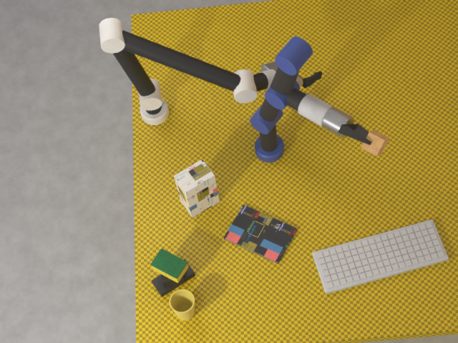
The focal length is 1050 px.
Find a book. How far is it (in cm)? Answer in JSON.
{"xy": [260, 234], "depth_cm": 302.6}
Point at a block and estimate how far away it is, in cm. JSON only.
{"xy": [376, 143], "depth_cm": 268.8}
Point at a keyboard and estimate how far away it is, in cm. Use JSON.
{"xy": [379, 256], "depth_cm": 295.1}
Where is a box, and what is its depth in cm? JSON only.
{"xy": [197, 188], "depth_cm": 295.9}
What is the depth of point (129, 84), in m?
4.17
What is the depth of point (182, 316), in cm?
288.6
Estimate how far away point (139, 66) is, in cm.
303.3
